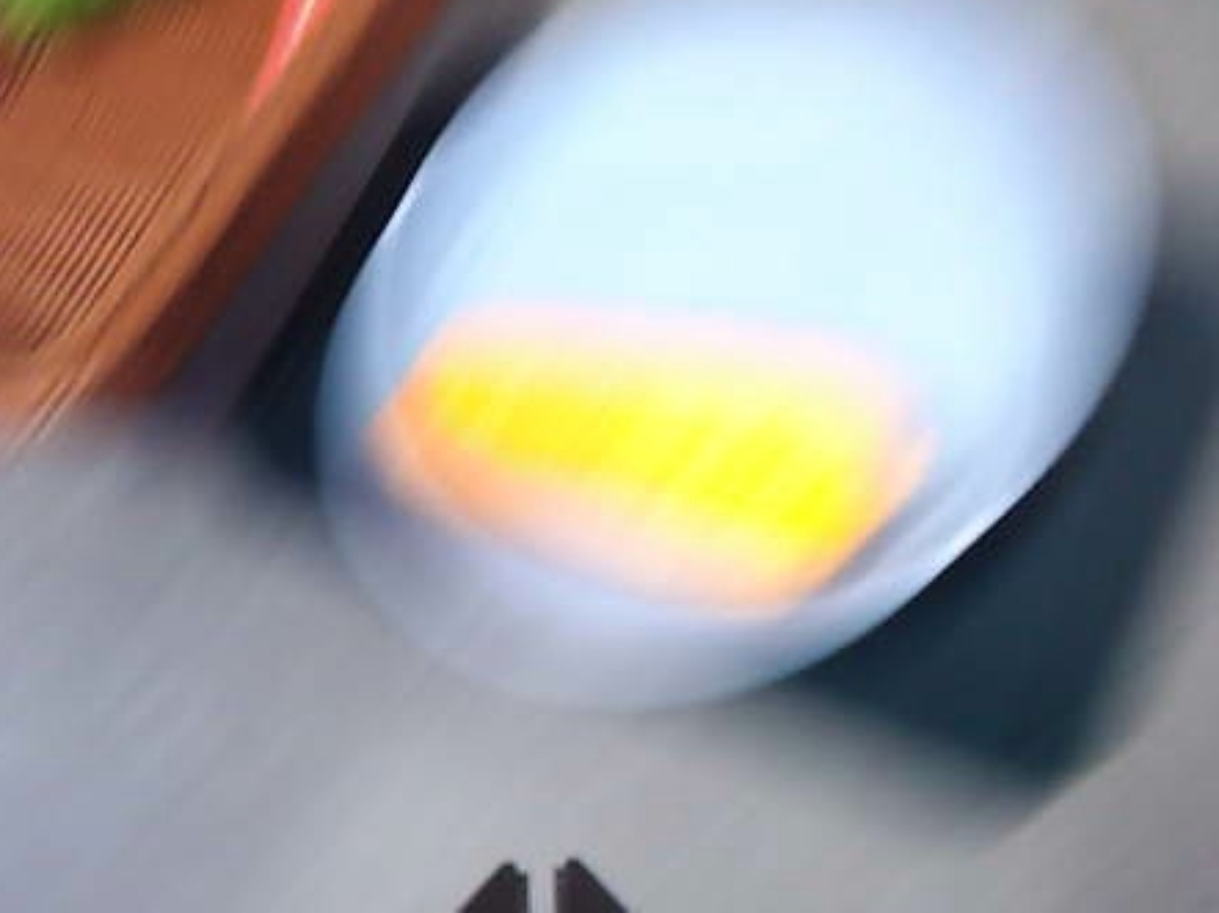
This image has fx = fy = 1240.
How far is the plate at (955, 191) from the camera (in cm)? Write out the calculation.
True size ≈ 27.5 cm
Opposite edges: (397, 621), (1053, 6)
Apparent size = √((1053 − 397)² + (621 − 6)²) = 899 px
Distance = focal length × true size / apparent size = 1240 × 27.5 / 899 = 37.9 cm
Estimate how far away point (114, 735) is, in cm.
36.7
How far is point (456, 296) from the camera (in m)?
0.38
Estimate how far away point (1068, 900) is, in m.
0.29
